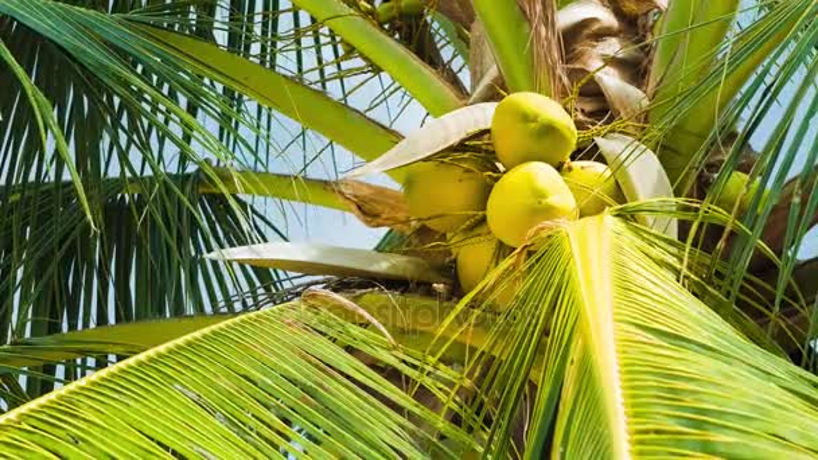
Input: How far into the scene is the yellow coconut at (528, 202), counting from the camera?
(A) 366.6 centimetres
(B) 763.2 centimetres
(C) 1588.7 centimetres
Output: A
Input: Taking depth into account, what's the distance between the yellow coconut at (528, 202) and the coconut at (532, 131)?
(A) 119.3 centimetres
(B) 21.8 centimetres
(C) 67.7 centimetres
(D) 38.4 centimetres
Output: B
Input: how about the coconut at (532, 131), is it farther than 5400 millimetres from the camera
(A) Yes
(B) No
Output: B
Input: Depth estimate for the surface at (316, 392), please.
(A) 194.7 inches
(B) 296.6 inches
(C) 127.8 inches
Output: C
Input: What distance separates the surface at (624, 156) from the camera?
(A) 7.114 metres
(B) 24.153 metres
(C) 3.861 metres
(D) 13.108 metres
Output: C
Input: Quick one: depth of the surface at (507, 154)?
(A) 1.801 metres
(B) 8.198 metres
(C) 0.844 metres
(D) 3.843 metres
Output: D
